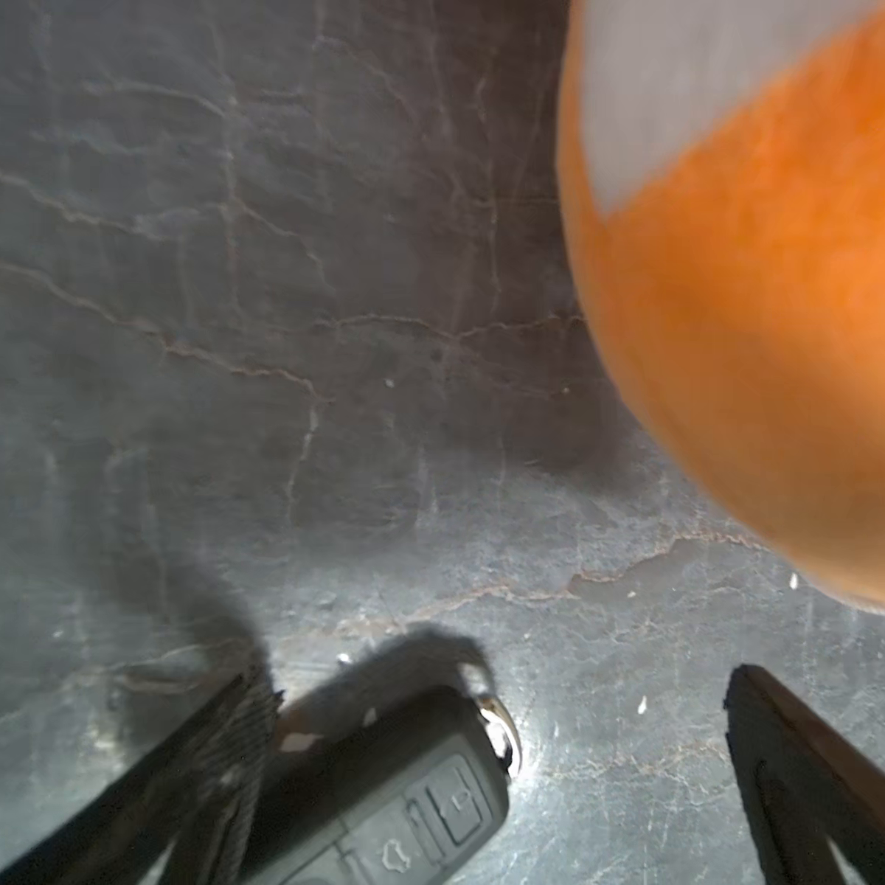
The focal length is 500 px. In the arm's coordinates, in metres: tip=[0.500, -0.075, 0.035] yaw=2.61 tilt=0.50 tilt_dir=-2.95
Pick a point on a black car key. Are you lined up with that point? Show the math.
Black car key: pixel (394, 806)
Spot straight below the gripper: (474, 660)
Error right in the picture ≈ -0.021 m
Error up in the picture ≈ -0.014 m
Picture right, in the arm's axes = (cos(yaw), sin(yaw)) = (cos(2.61), sin(2.61)) = (-0.862, 0.507)
Picture up, in the arm's axes = (-sin(yaw), cos(yaw)) = (-0.507, -0.862)
Move = error right × picture right + error up × picture up = -0.021 × (-0.862, 0.507) + (-0.014) × (-0.507, -0.862) = (0.025, 0.001) m
Goal = tip + move = (0.500, -0.075) + (0.025, 0.001) = (0.525, -0.074) m
Distance to move = √(0.025² + 0.001²) = 0.025 m
Lined up (within 0.02 m)? 0.025 ≥ 0.02, so no
